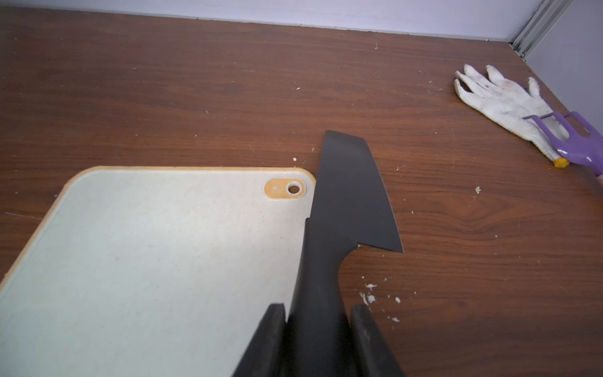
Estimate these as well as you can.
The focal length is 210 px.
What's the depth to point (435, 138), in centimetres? 30.9
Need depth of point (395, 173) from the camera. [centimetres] 26.8
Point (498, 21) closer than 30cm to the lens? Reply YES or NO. NO
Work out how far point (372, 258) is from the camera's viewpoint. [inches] 8.3
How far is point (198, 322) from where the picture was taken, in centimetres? 17.0
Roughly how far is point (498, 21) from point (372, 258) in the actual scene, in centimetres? 58.2
